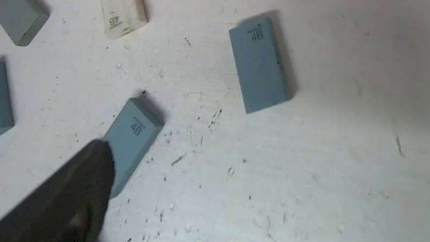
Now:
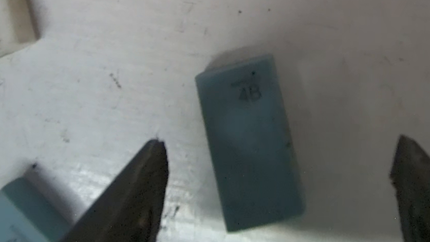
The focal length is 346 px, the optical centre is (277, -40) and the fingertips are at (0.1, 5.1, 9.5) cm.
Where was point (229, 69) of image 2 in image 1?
[246, 24]
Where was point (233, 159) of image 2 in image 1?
[248, 73]
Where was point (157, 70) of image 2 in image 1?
[210, 34]
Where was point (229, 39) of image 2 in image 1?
[248, 13]
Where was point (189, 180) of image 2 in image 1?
[227, 94]
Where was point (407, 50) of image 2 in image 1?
[346, 10]
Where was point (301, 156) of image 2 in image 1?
[289, 75]
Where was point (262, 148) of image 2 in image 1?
[264, 65]
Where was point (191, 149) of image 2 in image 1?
[229, 76]
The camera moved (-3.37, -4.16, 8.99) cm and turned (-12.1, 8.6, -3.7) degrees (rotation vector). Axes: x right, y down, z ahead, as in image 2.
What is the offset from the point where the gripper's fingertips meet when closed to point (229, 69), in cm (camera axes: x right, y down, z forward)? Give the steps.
In image 1: (246, 24)
Lens distortion: small
Corrected for the turn = (246, 24) rotated by (12.1, -8.6, 3.7) degrees = (192, -53)
Shift in y = -53 − 69 = -122 px
Pixels from centre = -53 − (-40) = -13 px
Depth = (focal length × move down − pixels from centre × move ahead) ÷ shift = (346 × (-4.16) − (-13) × 8.99) ÷ (-122) = (-1439.36 − (-116.87)) ÷ (-122) = -1322.49 ÷ (-122) = 10.8 cm
Right of the camera ≈ -1.5 cm
Down from the camera ≈ 3.2 cm
Offset = (right, down, depth) − fingertips = (-1.5, 3.2, 10.8) − (0.1, 5.1, 9.5) = (-1.6, -1.9, 1.3) cm
Between the fingers? no
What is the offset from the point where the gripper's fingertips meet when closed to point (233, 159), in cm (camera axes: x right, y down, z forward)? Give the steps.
In image 1: (248, 73)
Lens distortion: small
Corrected for the turn = (248, 73) rotated by (12.1, -8.6, 3.7) degrees = (192, -6)
Shift in y = -6 − 159 = -165 px
Pixels from centre = -6 − (-40) = 34 px
Depth = (focal length × move down − pixels from centre × move ahead) ÷ shift = (346 × (-4.16) − 34 × 8.99) ÷ (-165) = (-1439.36 − 305.66) ÷ (-165) = -1745.02 ÷ (-165) = 10.6 cm
Right of the camera ≈ -1.4 cm
Down from the camera ≈ 5.7 cm
Offset = (right, down, depth) − fingertips = (-1.4, 5.7, 10.6) − (0.1, 5.1, 9.5) = (-1.5, 0.6, 1.1) cm
Between the fingers? maybe
